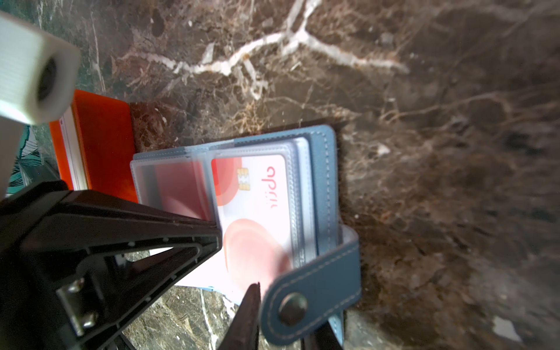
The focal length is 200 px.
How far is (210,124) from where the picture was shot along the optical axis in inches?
5.00

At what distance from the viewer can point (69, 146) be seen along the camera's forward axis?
168mm

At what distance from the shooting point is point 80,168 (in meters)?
0.161

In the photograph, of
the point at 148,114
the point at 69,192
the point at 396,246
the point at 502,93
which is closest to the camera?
the point at 502,93

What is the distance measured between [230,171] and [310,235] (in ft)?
0.177

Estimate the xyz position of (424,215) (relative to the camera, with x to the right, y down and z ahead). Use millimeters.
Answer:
(54, 11, 72)

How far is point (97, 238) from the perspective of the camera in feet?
0.281

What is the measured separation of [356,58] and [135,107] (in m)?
0.191

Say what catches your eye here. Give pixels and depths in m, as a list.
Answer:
- red card [178,187]: 0.140 m
- white credit card [254,212]: 0.104 m
- small orange tray [103,142]: 0.169 m

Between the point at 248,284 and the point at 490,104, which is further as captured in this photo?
the point at 248,284

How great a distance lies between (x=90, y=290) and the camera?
0.306ft

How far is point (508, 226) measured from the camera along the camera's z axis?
0.061 m

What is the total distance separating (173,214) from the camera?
0.121m

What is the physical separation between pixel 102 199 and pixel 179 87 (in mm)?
82

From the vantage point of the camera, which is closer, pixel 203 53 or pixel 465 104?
pixel 465 104

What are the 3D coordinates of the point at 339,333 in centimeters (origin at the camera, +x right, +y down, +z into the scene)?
(3.0, 6.9, 9.5)

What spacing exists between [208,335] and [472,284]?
19.2 centimetres

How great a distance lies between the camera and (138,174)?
0.160m
